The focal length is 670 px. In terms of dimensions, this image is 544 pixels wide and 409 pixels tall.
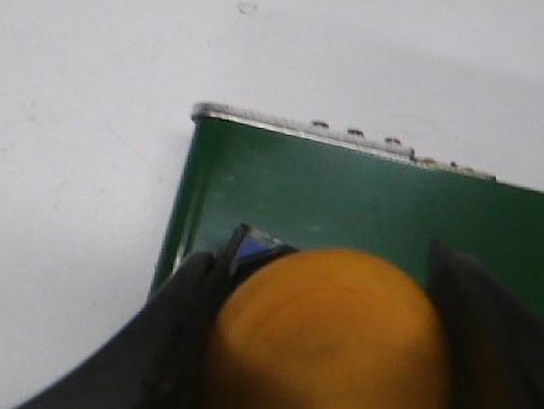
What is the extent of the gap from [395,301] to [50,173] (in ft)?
0.730

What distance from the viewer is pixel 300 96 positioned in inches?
12.17

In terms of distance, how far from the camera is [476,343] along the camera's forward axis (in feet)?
0.319

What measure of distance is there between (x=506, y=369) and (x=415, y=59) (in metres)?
0.254

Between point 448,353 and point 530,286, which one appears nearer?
point 448,353

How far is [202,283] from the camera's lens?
0.112 metres

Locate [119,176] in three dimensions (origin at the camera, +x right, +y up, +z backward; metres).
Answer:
(-0.065, 0.012, -0.297)

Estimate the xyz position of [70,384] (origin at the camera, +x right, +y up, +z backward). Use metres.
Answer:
(-0.023, -0.020, -0.082)

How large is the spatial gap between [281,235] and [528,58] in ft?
0.581

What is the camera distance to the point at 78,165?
0.296m

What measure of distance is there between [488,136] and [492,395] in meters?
0.245

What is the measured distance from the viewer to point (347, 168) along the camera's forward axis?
23.6 centimetres

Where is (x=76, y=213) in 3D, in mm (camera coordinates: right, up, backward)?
(-82, -3, -293)

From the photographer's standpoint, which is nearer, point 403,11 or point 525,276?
point 525,276

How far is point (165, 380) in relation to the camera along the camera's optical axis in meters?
0.084

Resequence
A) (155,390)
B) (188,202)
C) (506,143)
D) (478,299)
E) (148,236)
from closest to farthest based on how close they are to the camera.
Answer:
(155,390) → (478,299) → (188,202) → (148,236) → (506,143)

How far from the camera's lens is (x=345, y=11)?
0.319m

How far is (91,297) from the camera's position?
0.289 metres

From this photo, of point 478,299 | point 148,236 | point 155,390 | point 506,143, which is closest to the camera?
point 155,390

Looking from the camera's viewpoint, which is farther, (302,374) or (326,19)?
(326,19)

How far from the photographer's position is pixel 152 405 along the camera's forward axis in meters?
0.080

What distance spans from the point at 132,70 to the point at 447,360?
233mm

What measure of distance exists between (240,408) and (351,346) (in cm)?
1.9
